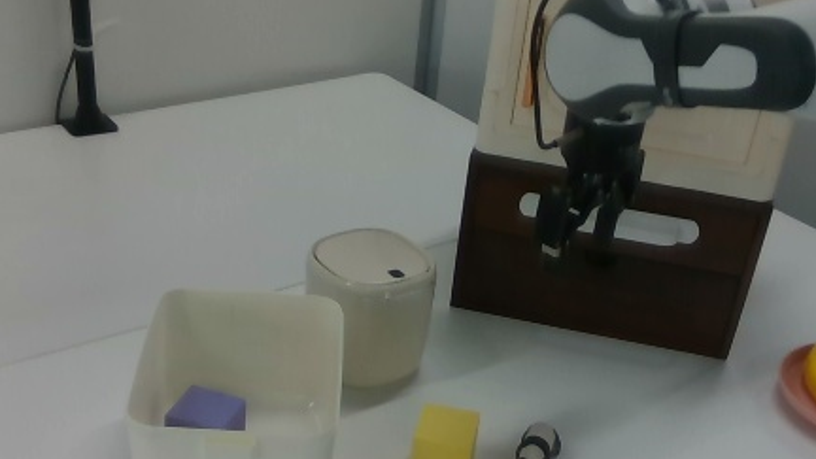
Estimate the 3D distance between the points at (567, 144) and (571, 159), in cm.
1.5
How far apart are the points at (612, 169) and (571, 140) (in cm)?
4.7
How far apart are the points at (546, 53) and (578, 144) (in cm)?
16.8
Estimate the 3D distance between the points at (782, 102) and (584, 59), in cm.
17.3
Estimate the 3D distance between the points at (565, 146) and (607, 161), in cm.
4.4
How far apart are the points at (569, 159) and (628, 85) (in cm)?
23.1
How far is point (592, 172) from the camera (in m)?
1.097
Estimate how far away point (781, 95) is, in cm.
76.1
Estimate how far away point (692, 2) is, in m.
0.904
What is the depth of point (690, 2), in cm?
90.3
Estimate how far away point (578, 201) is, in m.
1.112
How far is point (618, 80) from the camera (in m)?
0.869
